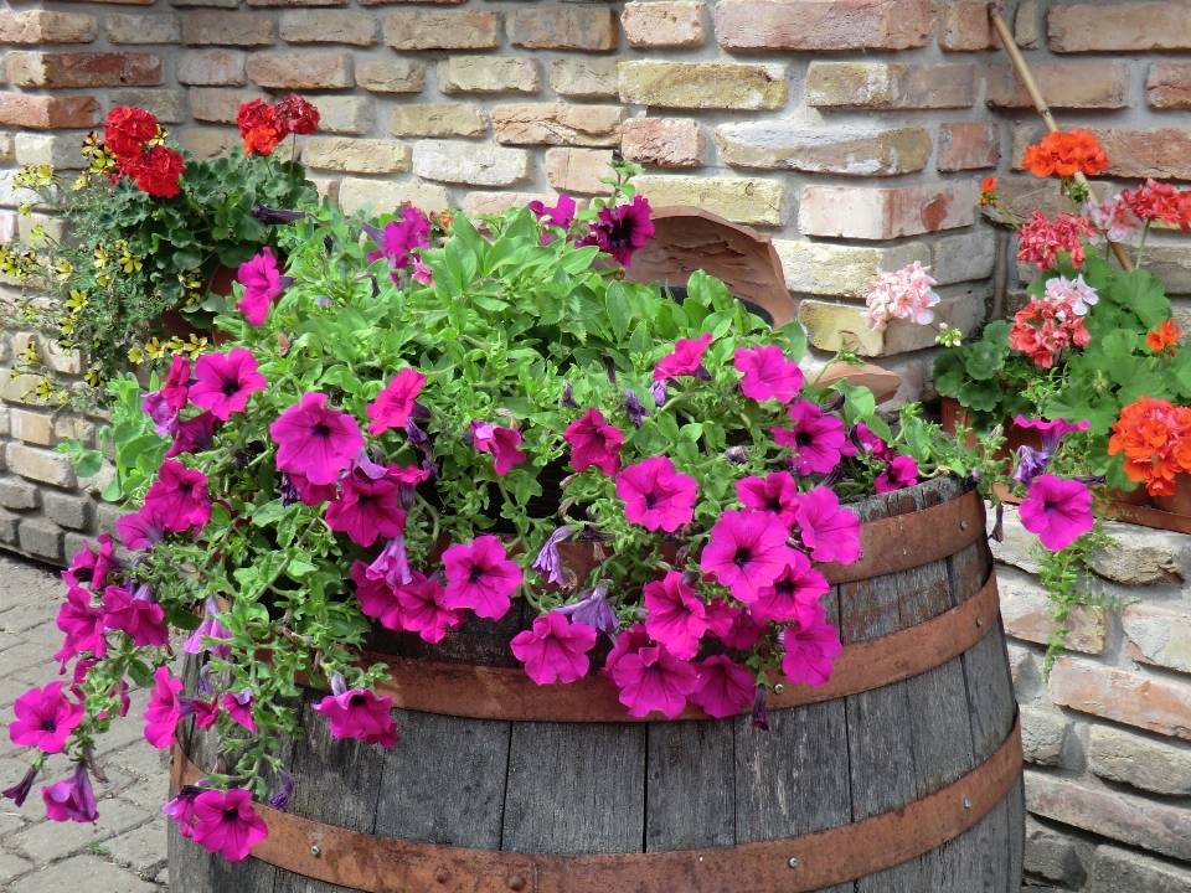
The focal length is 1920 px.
### Give me the width of the magenta petunia flower near x=747, y=552, please. [m] Leave out the unit.
0.07

### Estimate which is larger: the pale brick near x=825, y=149 or the orange geranium flower near x=1066, y=155.
pale brick

### Pick the farther one: the magenta petunia flower near x=747, y=552 or the orange geranium flower near x=1066, y=155.
orange geranium flower

### Depth to the pale brick near x=825, y=149, please. [m] Leave out the unit.
2.44

